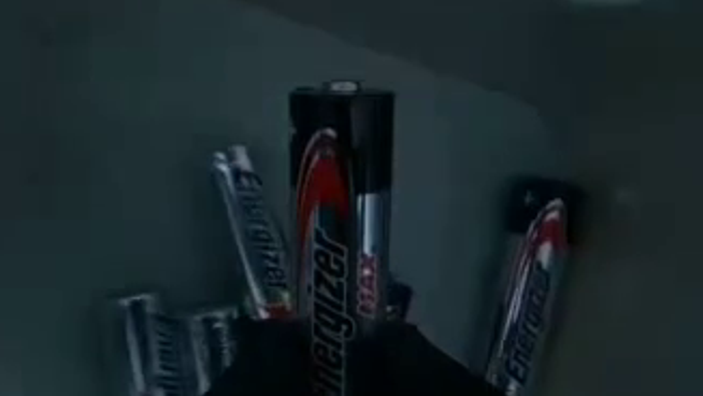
Operator: Distance of the black-and-silver battery seen at (x=342, y=250) relative to the point at (x=84, y=168) in cm? A rough figure will do.
Robot: About 7 cm.
Operator: What's the depth to the point at (x=491, y=345) in cm? A rough figure will do.
Robot: Its depth is about 16 cm.
Operator: From the camera, how far is the black-and-silver battery seen at (x=342, y=250) in cm? A rough figure will do.
Robot: It's roughly 9 cm from the lens.
Operator: Could you estimate how far the point at (x=84, y=168) is from the camera in cm? A rough figure will do.
Robot: Estimated at 14 cm.
Operator: Estimate depth: the point at (x=532, y=140). Measure in cm. A rough figure will do.
Robot: I'd estimate 16 cm.
